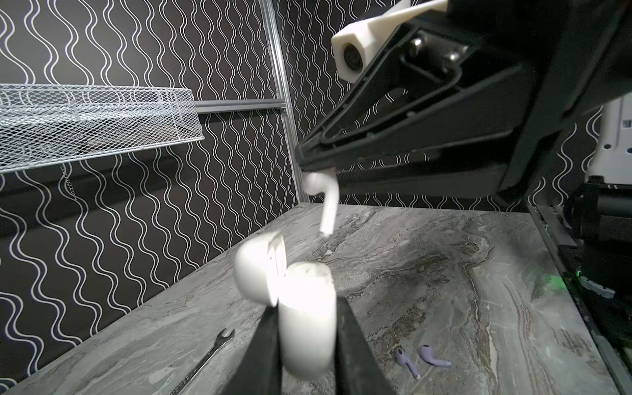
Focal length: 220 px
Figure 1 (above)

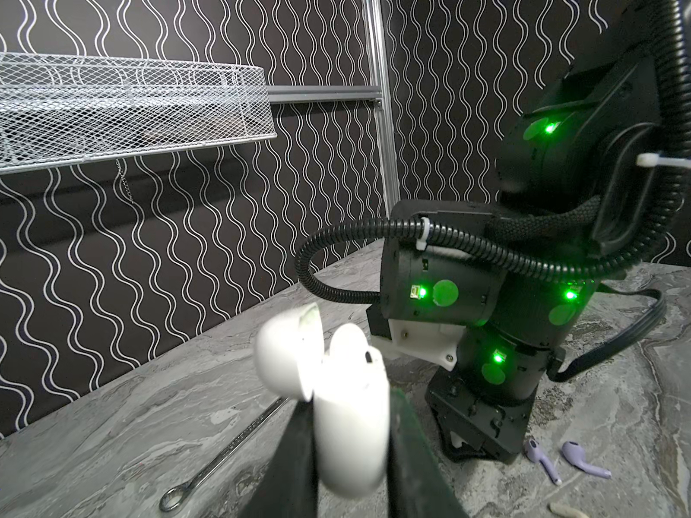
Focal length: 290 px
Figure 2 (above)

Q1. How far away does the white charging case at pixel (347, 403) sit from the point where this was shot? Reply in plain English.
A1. The white charging case at pixel (347, 403) sits about 2.8 in away.

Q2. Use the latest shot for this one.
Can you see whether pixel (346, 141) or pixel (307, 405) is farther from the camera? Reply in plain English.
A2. Pixel (346, 141), by depth.

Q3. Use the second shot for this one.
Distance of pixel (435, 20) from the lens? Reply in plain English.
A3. Close to 26.1 in.

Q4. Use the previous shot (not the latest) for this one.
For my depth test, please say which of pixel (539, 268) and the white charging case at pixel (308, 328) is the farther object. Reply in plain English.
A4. Pixel (539, 268) is deeper.

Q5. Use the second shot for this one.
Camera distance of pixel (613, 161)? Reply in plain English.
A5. Approximately 4.8 in.

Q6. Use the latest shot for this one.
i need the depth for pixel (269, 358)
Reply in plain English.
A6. 3.0 in, roughly.

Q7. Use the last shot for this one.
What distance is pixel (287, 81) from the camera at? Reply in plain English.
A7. Approximately 25.8 in.

